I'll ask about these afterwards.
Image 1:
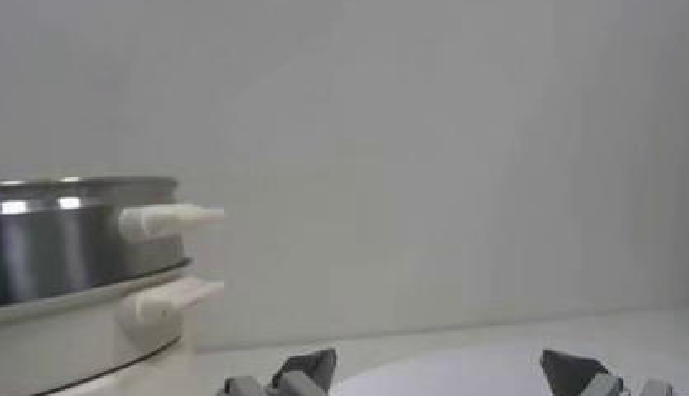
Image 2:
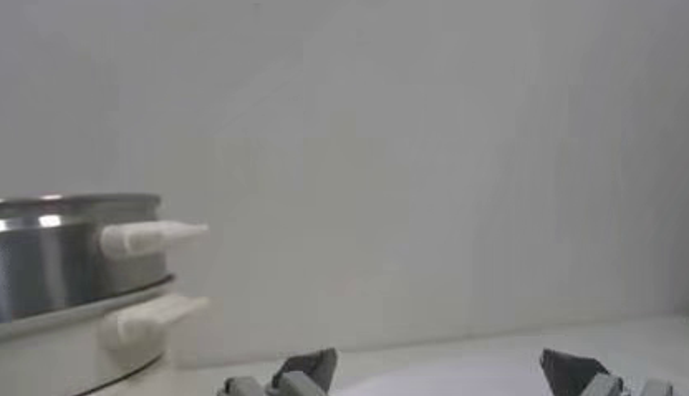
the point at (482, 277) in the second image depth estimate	0.696 m
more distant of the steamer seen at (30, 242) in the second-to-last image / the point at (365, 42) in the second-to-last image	the point at (365, 42) in the second-to-last image
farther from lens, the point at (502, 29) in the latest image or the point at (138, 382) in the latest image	the point at (502, 29) in the latest image
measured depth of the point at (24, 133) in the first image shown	0.803 m
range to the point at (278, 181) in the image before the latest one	0.737 m
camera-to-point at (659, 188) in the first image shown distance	0.648 m
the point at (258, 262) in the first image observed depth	0.748 m
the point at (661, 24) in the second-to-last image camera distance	0.640 m
